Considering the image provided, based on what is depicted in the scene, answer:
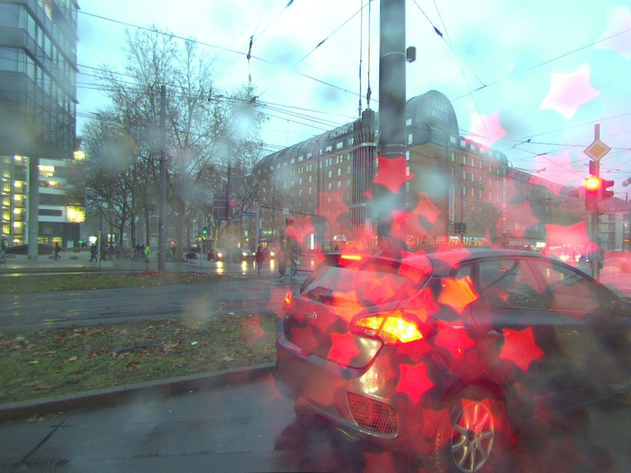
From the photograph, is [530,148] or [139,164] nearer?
[530,148]

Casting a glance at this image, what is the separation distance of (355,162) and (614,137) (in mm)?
8059

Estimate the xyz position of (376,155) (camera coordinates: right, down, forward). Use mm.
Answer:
(952, -1237, 6253)

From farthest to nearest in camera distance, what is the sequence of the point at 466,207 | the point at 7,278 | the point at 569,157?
the point at 466,207 → the point at 7,278 → the point at 569,157

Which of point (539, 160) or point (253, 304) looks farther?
point (539, 160)

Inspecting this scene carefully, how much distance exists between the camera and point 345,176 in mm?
6359

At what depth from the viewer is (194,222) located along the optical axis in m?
36.6

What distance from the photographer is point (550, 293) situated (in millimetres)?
3119

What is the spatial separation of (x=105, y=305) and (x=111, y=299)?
1064mm

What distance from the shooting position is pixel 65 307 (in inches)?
356

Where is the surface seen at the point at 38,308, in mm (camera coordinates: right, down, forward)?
(-6642, 1649, 8951)

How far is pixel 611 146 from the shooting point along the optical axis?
1027 cm

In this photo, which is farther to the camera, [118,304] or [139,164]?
[139,164]

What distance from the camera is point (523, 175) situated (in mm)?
11240

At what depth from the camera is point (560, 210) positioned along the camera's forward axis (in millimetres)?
10984

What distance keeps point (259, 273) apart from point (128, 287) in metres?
8.29

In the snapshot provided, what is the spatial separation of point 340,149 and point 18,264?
90.4 feet

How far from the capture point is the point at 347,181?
6.49m

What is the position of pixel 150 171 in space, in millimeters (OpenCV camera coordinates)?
(-15621, -5939, 35969)

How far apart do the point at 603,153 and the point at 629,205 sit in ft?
4.61

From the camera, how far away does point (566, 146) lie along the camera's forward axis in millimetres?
10762

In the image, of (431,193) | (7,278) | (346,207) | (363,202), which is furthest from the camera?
(431,193)

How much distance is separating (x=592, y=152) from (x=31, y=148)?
140 ft
